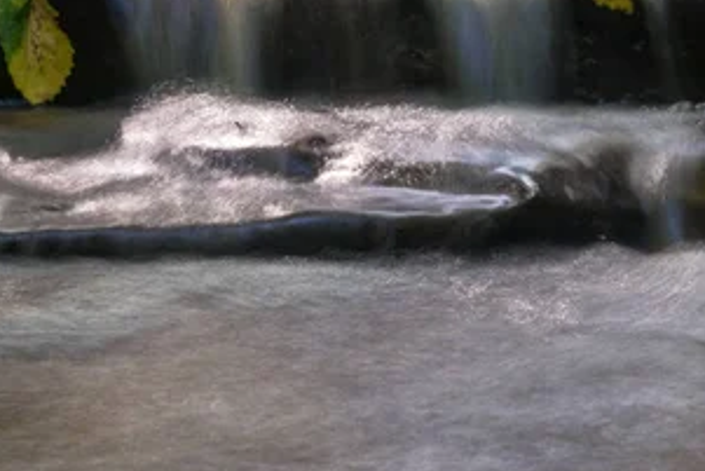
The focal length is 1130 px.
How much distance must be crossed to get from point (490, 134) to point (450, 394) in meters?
2.13

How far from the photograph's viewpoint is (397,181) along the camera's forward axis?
12.1ft

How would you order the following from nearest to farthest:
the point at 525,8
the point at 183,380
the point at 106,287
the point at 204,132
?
the point at 183,380 < the point at 106,287 < the point at 204,132 < the point at 525,8

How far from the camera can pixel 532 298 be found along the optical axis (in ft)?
9.70

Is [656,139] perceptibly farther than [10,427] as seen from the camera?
Yes

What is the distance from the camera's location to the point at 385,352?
2.53 meters

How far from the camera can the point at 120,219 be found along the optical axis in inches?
133

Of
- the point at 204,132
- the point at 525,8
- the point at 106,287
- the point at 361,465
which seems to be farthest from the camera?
the point at 525,8

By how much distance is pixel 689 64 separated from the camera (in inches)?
197

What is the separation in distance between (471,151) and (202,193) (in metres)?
0.97

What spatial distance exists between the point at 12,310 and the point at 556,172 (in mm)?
1839

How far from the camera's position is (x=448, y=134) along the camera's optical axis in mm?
4213

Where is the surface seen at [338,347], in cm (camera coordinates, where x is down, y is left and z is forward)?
(25, 3, 256)

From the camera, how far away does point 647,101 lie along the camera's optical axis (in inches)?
200

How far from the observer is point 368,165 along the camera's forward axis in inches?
151

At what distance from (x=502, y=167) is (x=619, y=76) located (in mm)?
1550

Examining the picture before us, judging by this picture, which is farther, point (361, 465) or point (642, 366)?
point (642, 366)

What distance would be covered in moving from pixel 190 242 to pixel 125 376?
983mm

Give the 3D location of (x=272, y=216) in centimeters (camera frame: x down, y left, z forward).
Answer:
(-6, 24, 338)

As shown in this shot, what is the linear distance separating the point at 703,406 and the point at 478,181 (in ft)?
5.32

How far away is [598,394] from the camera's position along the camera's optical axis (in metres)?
2.25

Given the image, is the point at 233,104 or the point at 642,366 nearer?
the point at 642,366

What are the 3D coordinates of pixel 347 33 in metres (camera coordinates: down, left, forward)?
(-0.91, 0.02, 5.04)
